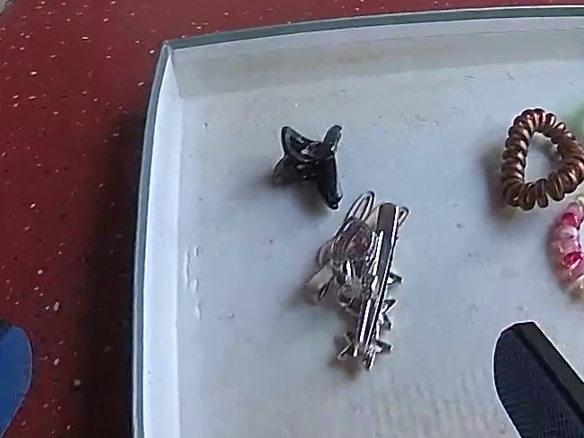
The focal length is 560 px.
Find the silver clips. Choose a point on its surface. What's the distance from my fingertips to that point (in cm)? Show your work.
Where the fingertips would meet: at (259, 309), depth: about 13.1 cm
Silver clips: at (359, 279), depth: about 19.2 cm
Forward = object depth - fingertip depth = 19.2 - 13.1 = 6.1 cm
Right of the fingertips: about 3.5 cm
Down from the fingertips: about 0.6 cm
Total distance = sqrt(forward^2 + right^2 + down^2) = sqrt(6.1^2 + 3.5^2 + 0.6^2) = 7.1 cm
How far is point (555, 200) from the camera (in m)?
0.20
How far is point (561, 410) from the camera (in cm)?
7.7
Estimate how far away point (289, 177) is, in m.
0.23
